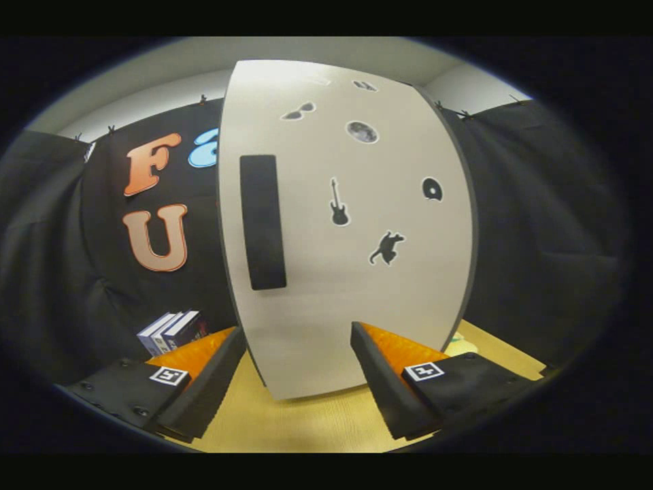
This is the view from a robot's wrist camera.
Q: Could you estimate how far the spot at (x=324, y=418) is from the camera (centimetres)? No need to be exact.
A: 34 cm
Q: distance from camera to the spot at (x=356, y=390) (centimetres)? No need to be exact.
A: 43 cm
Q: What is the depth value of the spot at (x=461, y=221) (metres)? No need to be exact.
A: 0.32 m
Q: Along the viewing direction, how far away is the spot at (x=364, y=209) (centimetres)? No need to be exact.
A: 27 cm
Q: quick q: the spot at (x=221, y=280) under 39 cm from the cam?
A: nope
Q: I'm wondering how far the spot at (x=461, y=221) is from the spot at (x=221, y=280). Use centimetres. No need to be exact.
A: 87 cm
